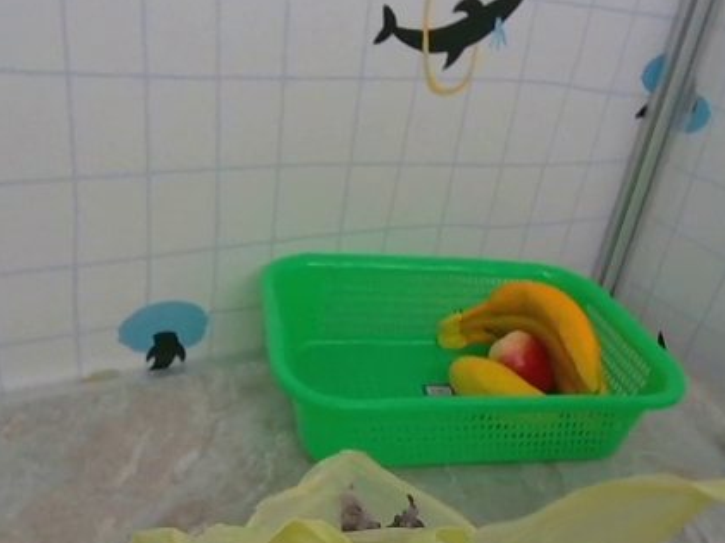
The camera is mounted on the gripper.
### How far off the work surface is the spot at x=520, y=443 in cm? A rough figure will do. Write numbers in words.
Three centimetres.

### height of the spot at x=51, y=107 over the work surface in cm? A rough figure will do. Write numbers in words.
Twenty-five centimetres.

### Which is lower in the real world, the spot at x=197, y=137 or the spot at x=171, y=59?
The spot at x=197, y=137.

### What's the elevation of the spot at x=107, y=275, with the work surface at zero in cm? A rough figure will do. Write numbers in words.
Nine centimetres.

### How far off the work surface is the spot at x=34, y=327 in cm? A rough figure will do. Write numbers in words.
Five centimetres.

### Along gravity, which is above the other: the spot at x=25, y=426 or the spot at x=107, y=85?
The spot at x=107, y=85.

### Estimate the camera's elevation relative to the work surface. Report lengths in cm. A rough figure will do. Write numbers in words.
Forty centimetres.

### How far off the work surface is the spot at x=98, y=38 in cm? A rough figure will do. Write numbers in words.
Thirty centimetres.

